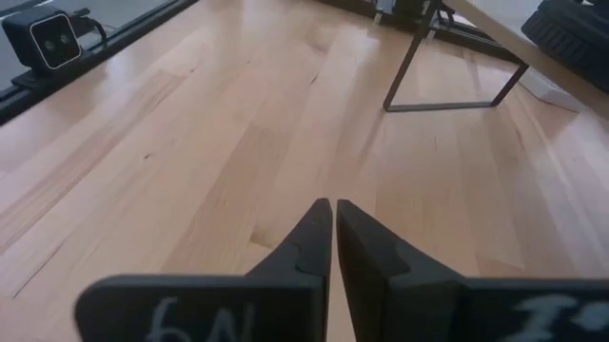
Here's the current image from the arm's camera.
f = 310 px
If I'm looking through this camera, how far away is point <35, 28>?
Approximately 0.270 m
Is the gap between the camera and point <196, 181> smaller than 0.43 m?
Yes
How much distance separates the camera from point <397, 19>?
Approximately 0.592 m
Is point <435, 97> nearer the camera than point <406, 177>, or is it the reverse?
Point <406, 177>
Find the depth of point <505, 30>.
Approximately 0.233 m
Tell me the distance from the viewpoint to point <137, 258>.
Approximately 0.207 m
